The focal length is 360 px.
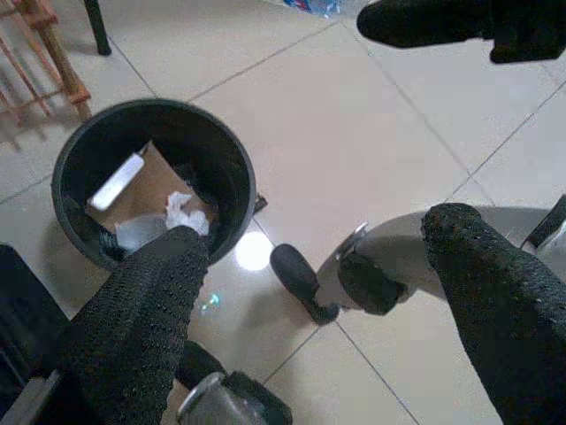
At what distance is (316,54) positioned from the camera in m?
0.849

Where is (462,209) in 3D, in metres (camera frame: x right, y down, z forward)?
(0.043, -0.002, 0.087)

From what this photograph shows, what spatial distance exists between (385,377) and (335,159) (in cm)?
45.8

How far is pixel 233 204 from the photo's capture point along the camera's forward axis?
1.838 ft

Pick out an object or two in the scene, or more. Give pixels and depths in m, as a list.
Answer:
- bin (150, 190): 0.556 m

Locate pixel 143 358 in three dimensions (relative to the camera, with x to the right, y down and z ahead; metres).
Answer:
(-0.027, 0.026, 0.066)

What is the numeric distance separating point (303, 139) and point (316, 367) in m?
0.469

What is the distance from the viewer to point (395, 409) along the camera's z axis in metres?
0.691

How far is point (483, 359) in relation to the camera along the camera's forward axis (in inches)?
2.96

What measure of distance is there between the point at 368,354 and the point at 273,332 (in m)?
0.194

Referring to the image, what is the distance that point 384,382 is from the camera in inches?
27.45

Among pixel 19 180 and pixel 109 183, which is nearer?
pixel 109 183

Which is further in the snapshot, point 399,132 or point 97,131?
point 399,132

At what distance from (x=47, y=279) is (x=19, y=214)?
0.123m

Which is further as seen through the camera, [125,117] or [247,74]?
[247,74]

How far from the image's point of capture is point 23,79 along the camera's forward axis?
1.947 feet

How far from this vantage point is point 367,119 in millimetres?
840

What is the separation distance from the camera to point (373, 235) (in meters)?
0.369
